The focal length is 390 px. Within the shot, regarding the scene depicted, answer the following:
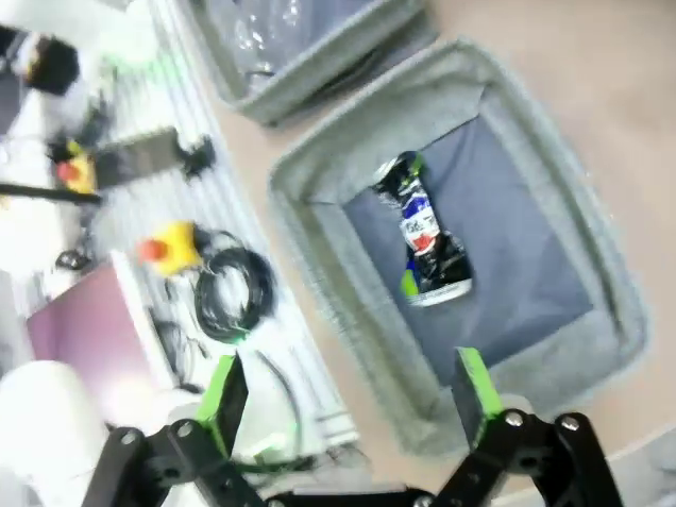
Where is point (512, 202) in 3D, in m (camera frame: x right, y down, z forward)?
(0.152, -0.045, 0.311)

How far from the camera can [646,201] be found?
26.6cm

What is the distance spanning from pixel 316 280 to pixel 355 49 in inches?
8.17

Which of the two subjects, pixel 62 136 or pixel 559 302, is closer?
pixel 559 302

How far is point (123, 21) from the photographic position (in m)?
0.644

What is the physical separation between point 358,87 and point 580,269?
10.94 inches

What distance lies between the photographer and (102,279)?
2.211 feet

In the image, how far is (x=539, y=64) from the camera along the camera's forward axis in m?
0.301

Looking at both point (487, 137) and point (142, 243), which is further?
point (142, 243)

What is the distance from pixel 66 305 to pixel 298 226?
68.3 centimetres

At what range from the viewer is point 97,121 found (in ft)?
2.516

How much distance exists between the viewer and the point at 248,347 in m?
0.582

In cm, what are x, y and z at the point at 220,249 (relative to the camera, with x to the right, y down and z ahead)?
(-19.3, -0.7, 61.2)

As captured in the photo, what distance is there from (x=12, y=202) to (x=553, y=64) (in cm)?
128.4

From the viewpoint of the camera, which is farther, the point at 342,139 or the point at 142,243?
the point at 142,243

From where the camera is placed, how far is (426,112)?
13.04 inches

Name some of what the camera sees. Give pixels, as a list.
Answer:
- basket (318,246)

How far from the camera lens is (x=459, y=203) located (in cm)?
33.1
